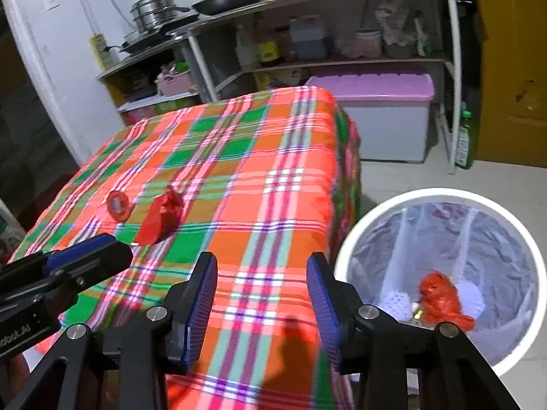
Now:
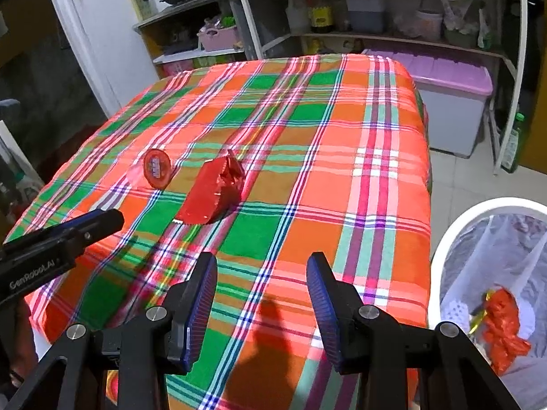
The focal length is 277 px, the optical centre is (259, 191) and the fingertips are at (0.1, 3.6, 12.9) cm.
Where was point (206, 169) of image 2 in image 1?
[155, 203]
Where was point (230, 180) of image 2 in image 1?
[171, 208]
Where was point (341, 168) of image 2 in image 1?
[255, 189]
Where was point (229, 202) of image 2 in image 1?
[170, 226]
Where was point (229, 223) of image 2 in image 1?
[171, 241]
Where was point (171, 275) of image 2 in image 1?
[130, 283]
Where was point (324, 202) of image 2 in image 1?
[239, 216]
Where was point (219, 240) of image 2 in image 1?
[163, 253]
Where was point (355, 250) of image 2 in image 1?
[259, 248]
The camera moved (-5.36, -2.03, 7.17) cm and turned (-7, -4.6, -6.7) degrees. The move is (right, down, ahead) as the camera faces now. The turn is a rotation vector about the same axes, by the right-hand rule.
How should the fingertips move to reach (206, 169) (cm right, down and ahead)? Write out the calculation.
Same point in image 1: (155, 203)
Lens distortion: too large to triangulate
Depth by eye ≈ 29.2 cm
Right of the camera = (x - centre x) · depth / focal length = (206 - 259) · 29.2 / 277 = -5.6 cm
Down from the camera = (y - centre y) · depth / focal length = (169 - 191) · 29.2 / 277 = -2.3 cm
Offset = (right, down, depth) - fingertips = (-5.6, -2.3, 29.2) - (0.1, 3.6, 12.9) = (-5.7, -5.9, 16.3) cm
Is that point where the fingertips would close? no
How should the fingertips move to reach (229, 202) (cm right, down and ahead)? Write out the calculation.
Same point in image 1: (170, 226)
Lens distortion: too large to triangulate
Depth by eye ≈ 25.7 cm
Right of the camera = (x - centre x) · depth / focal length = (229 - 259) · 25.7 / 277 = -2.8 cm
Down from the camera = (y - centre y) · depth / focal length = (202 - 191) · 25.7 / 277 = 1.0 cm
Offset = (right, down, depth) - fingertips = (-2.8, 1.0, 25.7) - (0.1, 3.6, 12.9) = (-2.9, -2.6, 12.8) cm
Is that point where the fingertips would close? no
